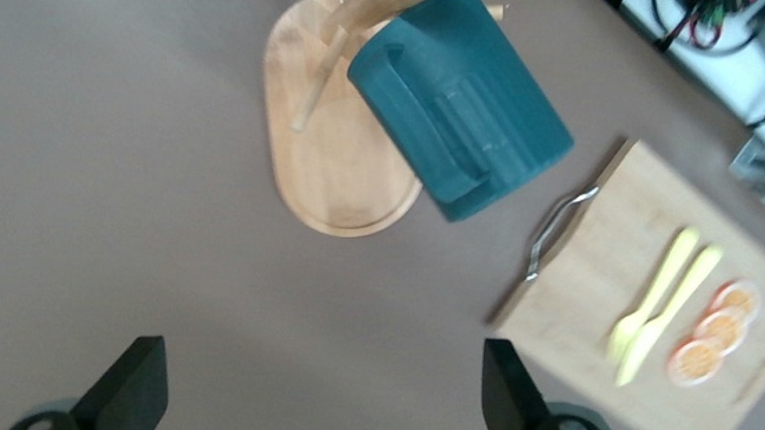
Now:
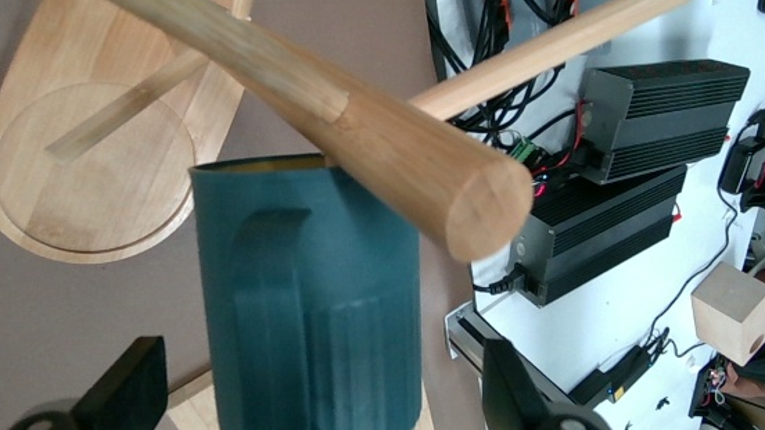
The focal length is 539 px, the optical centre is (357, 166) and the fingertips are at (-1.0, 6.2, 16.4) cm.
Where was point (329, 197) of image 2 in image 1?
[408, 31]
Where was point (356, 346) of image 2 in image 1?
[475, 106]
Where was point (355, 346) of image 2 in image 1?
[474, 106]
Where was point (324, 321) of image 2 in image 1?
[444, 98]
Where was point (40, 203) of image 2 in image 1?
[328, 201]
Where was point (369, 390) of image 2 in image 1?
[502, 132]
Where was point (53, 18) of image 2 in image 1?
[275, 82]
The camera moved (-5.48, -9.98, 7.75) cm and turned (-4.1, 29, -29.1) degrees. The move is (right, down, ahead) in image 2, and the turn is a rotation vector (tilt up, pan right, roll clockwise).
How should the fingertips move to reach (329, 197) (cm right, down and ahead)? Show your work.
In image 1: (408, 31)
Lens distortion: small
Without the rotation = (408, 31) rotated by (4.1, -29, 29.1) degrees = (211, -45)
Disparity in y = -45 − 197 = -242 px
Pixels from centre = -45 − 166 = -211 px
Depth = (focal length × move down − pixels from centre × move ahead) / disparity = (539 × (-9.98) − (-211) × 7.75) / (-242) = (-5379.22 − (-1635.25)) / (-242) = -3743.97 / (-242) = 15.5 cm
Right of the camera = (x − centre x) × depth / focal length = (329 − 357) × 15.5 / 539 = -0.8 cm
Down from the camera = (y − centre y) × depth / focal length = (197 − 166) × 15.5 / 539 = 0.9 cm
From the fingertips = (right, down, depth) − fingertips = (-0.8, 0.9, 15.5) − (-1.0, 6.2, 16.4) = (0.2, -5.3, -0.9) cm
Is that point where the fingertips would close? no
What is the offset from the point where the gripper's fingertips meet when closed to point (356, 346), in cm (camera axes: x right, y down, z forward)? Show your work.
In image 1: (475, 106)
Lens distortion: small
Without the rotation = (475, 106) rotated by (4.1, -29, 29.1) degrees = (233, 63)
Disparity in y = 63 − 346 = -283 px
Pixels from centre = 63 − 166 = -103 px
Depth = (focal length × move down − pixels from centre × move ahead) / disparity = (539 × (-9.98) − (-103) × 7.75) / (-283) = (-5379.22 − (-798.25)) / (-283) = -4580.97 / (-283) = 16.2 cm
Right of the camera = (x − centre x) × depth / focal length = (356 − 357) × 16.2 / 539 = 0.0 cm
Down from the camera = (y − centre y) × depth / focal length = (346 − 166) × 16.2 / 539 = 5.4 cm
From the fingertips = (right, down, depth) − fingertips = (0.0, 5.4, 16.2) − (-1.0, 6.2, 16.4) = (1.0, -0.8, -0.2) cm
Is that point where the fingertips would close? yes
